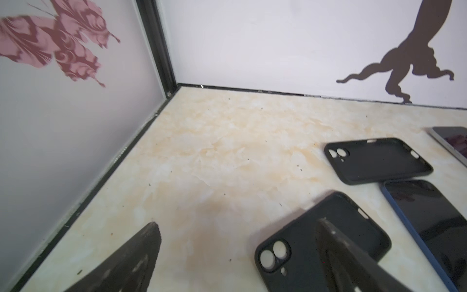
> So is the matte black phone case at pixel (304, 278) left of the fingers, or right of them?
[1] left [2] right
2
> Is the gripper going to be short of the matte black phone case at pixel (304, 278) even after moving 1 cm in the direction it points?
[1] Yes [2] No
1
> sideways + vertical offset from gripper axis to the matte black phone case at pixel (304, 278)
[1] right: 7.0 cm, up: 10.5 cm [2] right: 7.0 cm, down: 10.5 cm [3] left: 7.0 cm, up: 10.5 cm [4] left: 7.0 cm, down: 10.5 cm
2
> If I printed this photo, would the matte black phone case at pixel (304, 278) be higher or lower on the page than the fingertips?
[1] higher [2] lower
2
